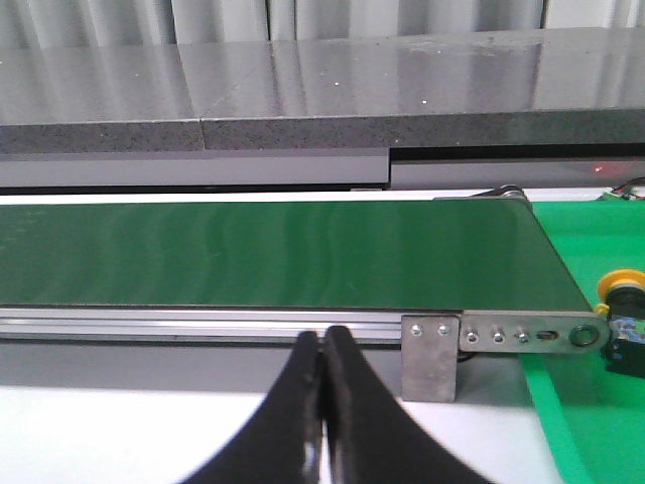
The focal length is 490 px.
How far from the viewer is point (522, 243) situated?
347mm

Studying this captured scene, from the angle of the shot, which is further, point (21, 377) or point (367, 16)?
point (367, 16)

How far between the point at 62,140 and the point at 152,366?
36.7 centimetres

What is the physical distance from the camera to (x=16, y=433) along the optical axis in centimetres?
31.6

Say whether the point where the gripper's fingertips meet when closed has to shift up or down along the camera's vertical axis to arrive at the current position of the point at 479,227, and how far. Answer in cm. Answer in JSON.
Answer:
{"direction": "up", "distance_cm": 3.5}

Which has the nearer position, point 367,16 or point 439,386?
point 439,386

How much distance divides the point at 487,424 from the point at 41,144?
580 millimetres

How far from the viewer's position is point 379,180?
0.599 metres

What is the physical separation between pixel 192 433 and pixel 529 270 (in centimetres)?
23.6

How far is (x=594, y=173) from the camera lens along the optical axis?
562mm

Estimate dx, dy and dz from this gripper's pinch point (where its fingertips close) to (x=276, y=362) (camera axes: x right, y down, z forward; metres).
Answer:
(-0.037, 0.064, 0.242)

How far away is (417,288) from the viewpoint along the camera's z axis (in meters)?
0.308

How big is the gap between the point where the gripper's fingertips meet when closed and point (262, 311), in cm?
19.2

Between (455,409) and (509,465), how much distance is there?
0.147ft

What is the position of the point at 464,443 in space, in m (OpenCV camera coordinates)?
(0.080, 0.123, 0.290)

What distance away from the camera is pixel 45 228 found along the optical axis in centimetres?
41.1

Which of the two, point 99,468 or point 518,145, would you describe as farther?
point 518,145

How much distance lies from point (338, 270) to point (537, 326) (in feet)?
0.411

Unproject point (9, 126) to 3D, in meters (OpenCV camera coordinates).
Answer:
(-0.378, -0.125, 0.594)

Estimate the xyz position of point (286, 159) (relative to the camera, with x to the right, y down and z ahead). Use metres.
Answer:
(-0.048, -0.087, 0.596)

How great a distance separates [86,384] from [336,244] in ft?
0.662

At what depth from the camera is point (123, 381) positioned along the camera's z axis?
0.351 meters

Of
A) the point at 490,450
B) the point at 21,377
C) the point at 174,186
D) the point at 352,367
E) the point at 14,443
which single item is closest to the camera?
the point at 352,367

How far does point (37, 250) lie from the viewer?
38.0 centimetres

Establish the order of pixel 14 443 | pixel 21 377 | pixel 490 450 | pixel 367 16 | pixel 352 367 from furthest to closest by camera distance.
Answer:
pixel 367 16 → pixel 21 377 → pixel 14 443 → pixel 490 450 → pixel 352 367

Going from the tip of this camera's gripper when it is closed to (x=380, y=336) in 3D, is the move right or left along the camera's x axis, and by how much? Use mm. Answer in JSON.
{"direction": "right", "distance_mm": 32}

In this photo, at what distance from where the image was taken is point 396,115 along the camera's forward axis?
0.544 metres
